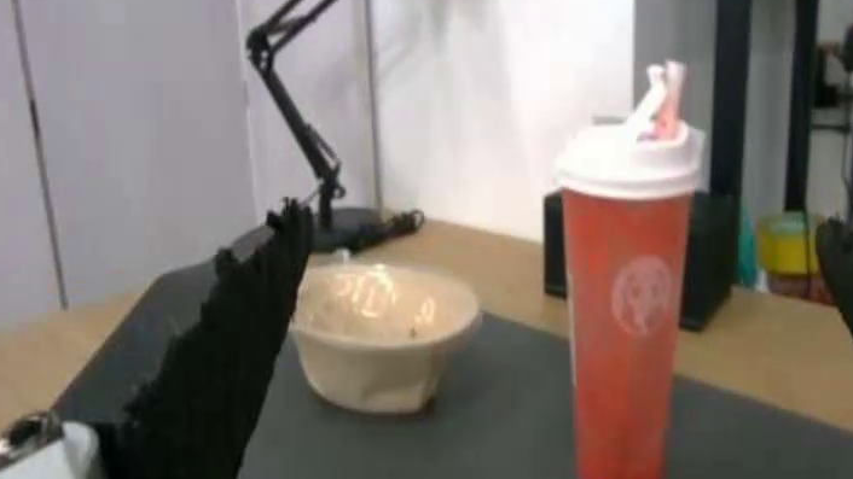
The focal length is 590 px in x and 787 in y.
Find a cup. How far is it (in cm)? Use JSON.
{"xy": [630, 187], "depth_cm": 32.5}
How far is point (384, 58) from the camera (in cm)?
108.8
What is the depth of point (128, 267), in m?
1.147
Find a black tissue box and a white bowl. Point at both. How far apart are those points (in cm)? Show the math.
Black tissue box: at (714, 221), depth ≈ 63.0 cm
White bowl: at (392, 305), depth ≈ 58.3 cm
Difference in the image plane ≈ 34.1 cm
Depth difference = 63.0 - 58.3 = 4.7 cm
Distance = √(difference in the image plane² + depth difference²) = √(34.1² + 4.7²) = 34.4 cm
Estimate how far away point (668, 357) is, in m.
0.364
